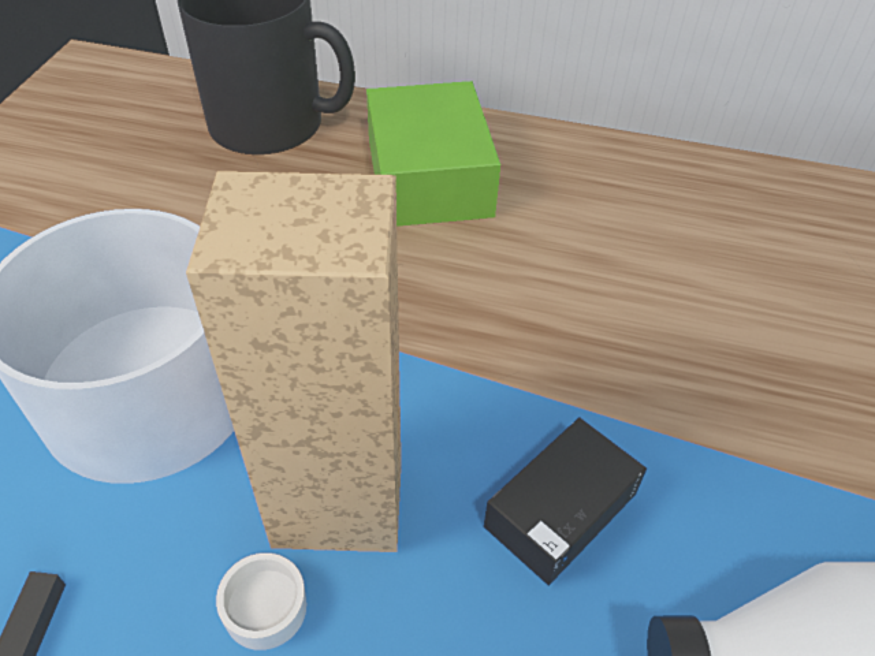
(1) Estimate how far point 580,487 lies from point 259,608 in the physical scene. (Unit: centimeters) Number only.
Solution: 13.9
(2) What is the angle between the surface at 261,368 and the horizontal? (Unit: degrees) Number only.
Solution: 90
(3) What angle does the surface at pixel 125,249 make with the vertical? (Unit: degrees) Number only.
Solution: 0
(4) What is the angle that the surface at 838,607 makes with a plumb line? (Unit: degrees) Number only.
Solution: 60
